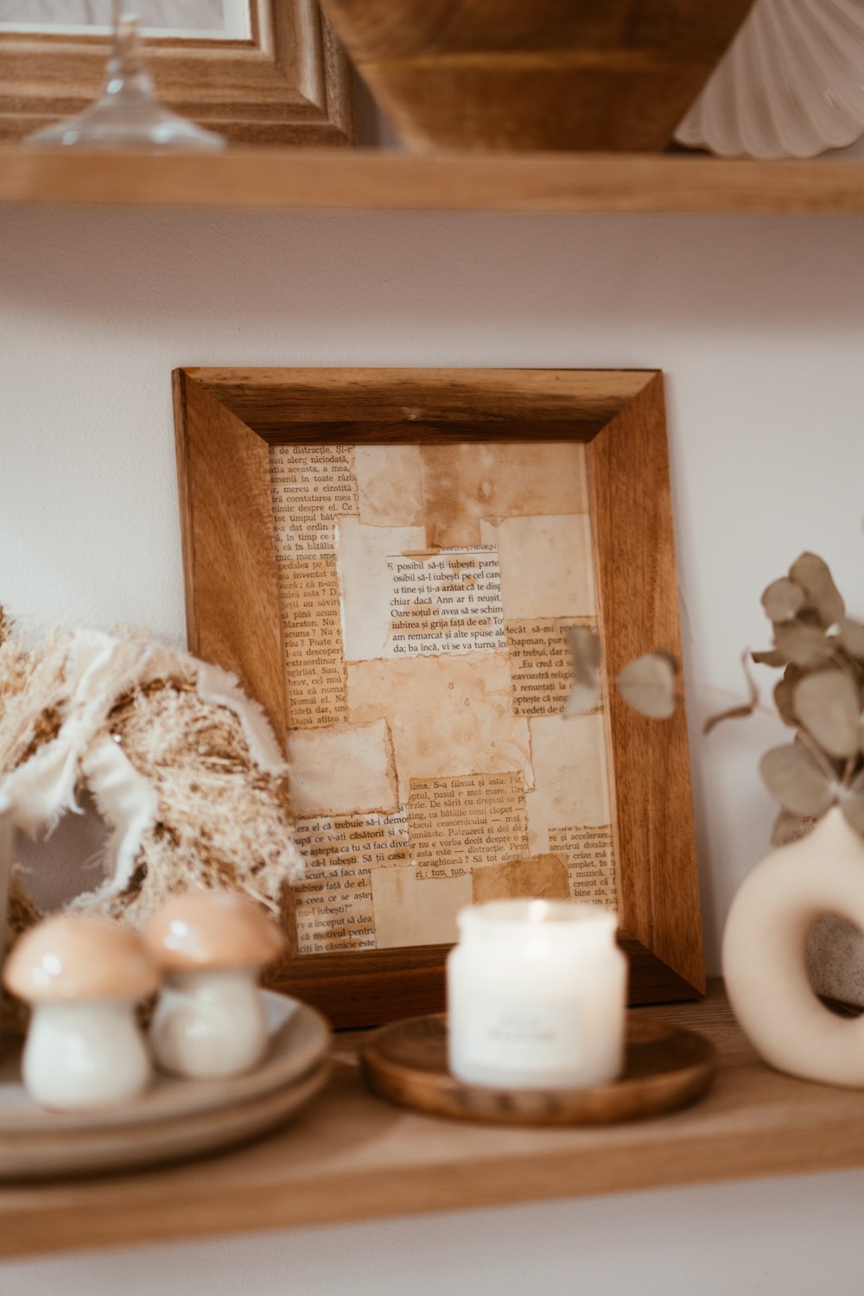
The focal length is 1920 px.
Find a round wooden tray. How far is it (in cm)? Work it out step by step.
Location: (625, 1098)
Opposite edges: (365, 1075), (713, 1077)
Apparent span = sqrt((713 - 365)**2 + (1077 - 1075)**2) = 348 px
Real span ~ 9.7 cm
Depth = focal length * real span / apparent span = 1920 * 9.7 / 348 = 53.5 cm
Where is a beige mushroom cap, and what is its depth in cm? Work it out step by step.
Location: (212, 932)
Opposite edges: (142, 930), (282, 935)
Apparent span = sqrt((282 - 142)**2 + (935 - 930)**2) = 140 px
Real span ~ 3.8 cm
Depth = focal length * real span / apparent span = 1920 * 3.8 / 140 = 52.1 cm
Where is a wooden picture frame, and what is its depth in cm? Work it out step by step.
Location: (619, 575)
Opposite edges: (319, 373), (687, 995)
Apparent span = sqrt((687 - 319)**2 + (995 - 373)**2) = 723 px
Real span ~ 24.8 cm
Depth = focal length * real span / apparent span = 1920 * 24.8 / 723 = 65.9 cm
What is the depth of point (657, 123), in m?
0.56
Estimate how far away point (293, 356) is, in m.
0.66
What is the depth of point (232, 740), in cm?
60.0
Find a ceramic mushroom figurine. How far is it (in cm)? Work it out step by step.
Location: (210, 982)
Opposite edges: (206, 1078), (214, 891)
Apparent span = sqrt((214 - 206)**2 + (1078 - 891)**2) = 187 px
Real span ~ 5.1 cm
Depth = focal length * real span / apparent span = 1920 * 5.1 / 187 = 52.4 cm
